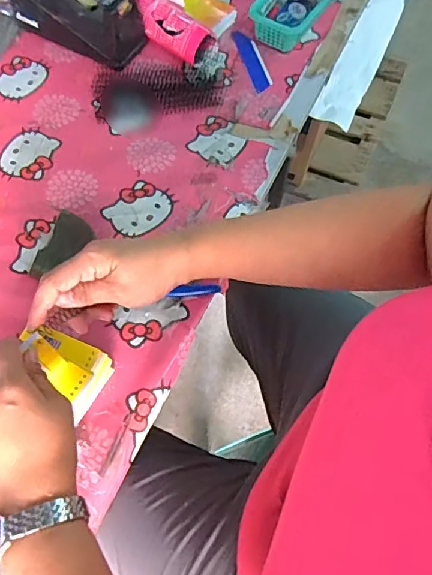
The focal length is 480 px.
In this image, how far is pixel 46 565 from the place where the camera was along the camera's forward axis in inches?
11.24

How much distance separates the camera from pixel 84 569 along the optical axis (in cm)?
29.3

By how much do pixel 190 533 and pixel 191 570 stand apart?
0.098 ft

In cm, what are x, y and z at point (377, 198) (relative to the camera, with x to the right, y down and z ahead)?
(13.6, -7.6, 40.8)

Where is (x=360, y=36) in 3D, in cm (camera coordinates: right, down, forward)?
(36.9, -64.5, 121.9)

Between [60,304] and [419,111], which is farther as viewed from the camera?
[419,111]

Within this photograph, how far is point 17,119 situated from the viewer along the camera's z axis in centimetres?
66.2

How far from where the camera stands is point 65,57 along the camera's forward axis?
0.709 metres

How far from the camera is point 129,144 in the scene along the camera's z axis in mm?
645

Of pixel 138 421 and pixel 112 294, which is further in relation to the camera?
pixel 138 421

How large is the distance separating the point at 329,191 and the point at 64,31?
90.8 cm

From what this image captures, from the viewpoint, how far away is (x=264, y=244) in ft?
1.325

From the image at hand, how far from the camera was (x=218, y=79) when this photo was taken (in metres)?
0.699

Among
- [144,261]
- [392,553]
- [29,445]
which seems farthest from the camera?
[144,261]

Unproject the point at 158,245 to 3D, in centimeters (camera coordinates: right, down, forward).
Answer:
(-4.9, -3.5, 39.6)

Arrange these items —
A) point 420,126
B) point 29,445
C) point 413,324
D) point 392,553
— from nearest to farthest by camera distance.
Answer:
point 392,553, point 413,324, point 29,445, point 420,126

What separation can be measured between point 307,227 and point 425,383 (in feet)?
0.614

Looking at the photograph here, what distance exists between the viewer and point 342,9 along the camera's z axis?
30.34 inches

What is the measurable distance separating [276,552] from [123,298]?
0.215 meters

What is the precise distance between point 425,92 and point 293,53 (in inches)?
45.42

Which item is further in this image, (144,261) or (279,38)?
(279,38)

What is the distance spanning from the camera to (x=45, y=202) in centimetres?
60.1

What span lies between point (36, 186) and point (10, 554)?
45.0 centimetres
